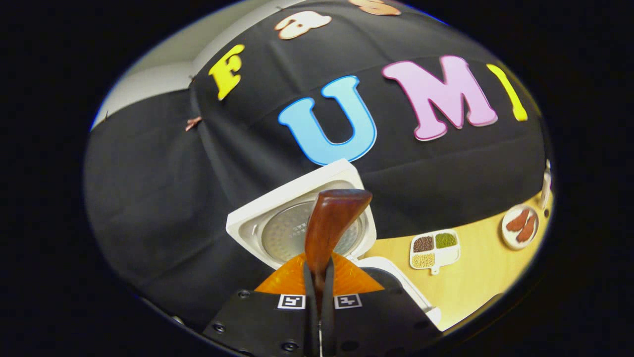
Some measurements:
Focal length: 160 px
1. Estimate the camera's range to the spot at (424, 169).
Approximately 0.43 metres
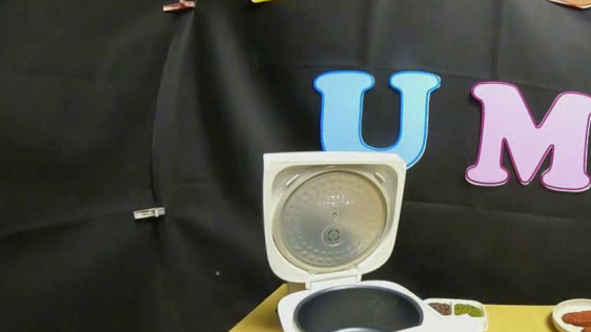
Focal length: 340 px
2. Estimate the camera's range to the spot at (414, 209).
Approximately 0.79 metres
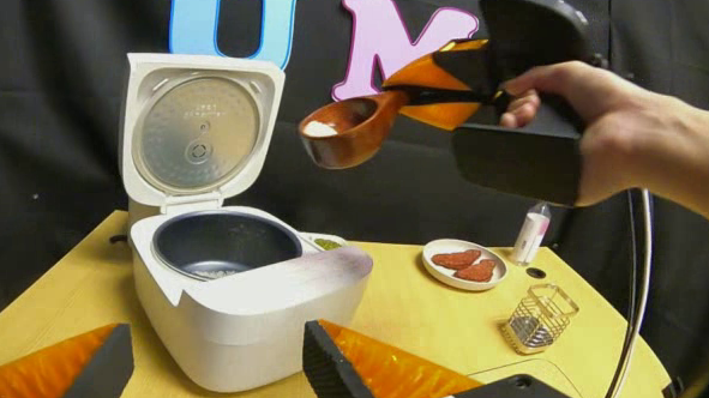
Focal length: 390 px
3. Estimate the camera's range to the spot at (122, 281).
Approximately 0.55 metres
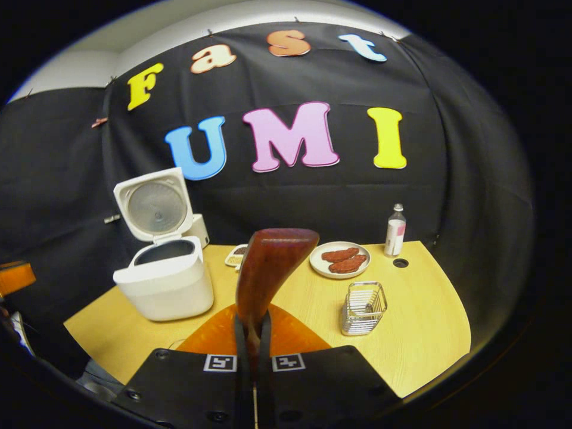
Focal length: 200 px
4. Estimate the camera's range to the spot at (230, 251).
Approximately 0.73 metres
